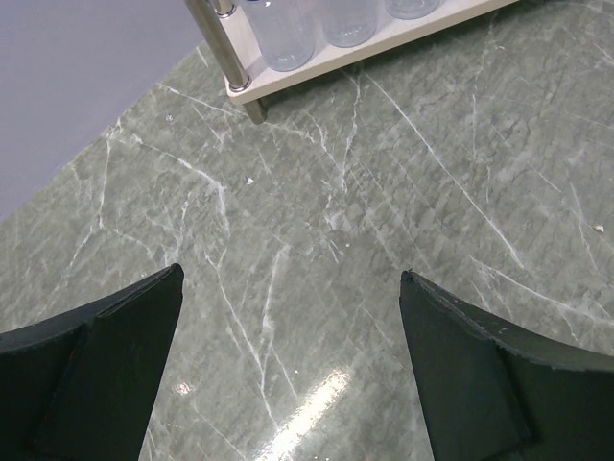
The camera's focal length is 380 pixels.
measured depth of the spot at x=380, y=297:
38.4 centimetres.
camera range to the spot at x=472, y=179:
41.2 centimetres.
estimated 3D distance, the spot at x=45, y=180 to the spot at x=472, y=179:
62.1 centimetres.
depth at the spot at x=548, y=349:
7.5 centimetres.
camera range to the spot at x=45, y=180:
58.8 centimetres.
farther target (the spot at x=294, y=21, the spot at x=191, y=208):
The spot at x=191, y=208.
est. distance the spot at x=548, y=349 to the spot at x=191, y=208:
46.6 centimetres.
